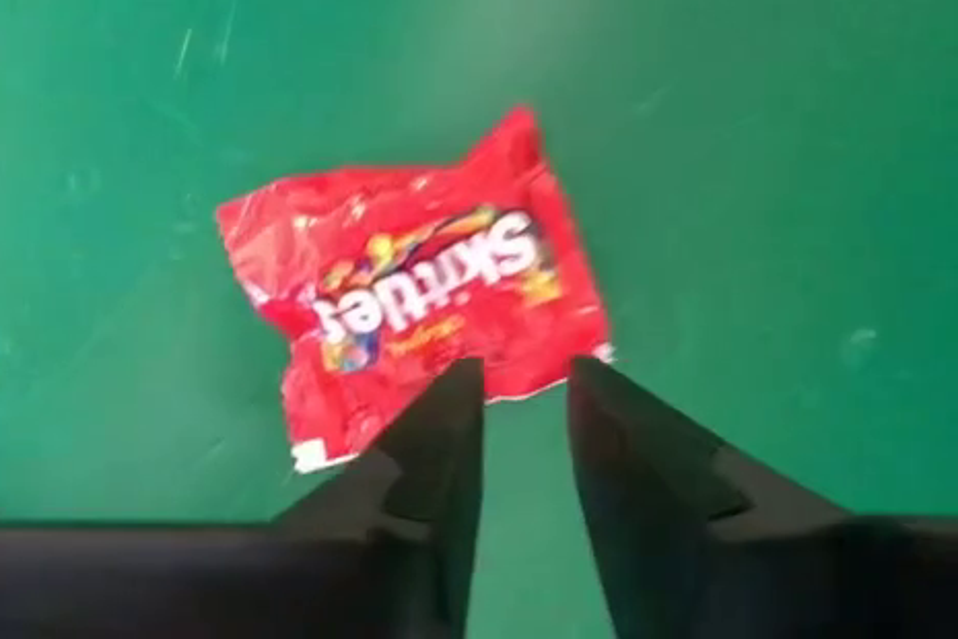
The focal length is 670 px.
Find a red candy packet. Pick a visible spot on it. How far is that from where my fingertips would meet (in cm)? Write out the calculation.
Where the fingertips would meet: at (534, 391), depth ≈ 11.0 cm
Red candy packet: at (411, 266), depth ≈ 16.4 cm
Ahead = object depth − fingertip depth = 16.4 − 11.0 = 5.4 cm
Right of the fingertips ≈ -2.5 cm
Down from the fingertips ≈ -2.1 cm
Total distance = √(ahead² + right² + down²) = √(5.4² + (-2.5)² + (-2.1)²) = 6.3 cm
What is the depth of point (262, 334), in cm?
17.1
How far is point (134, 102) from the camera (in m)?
0.163
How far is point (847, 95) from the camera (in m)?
0.182
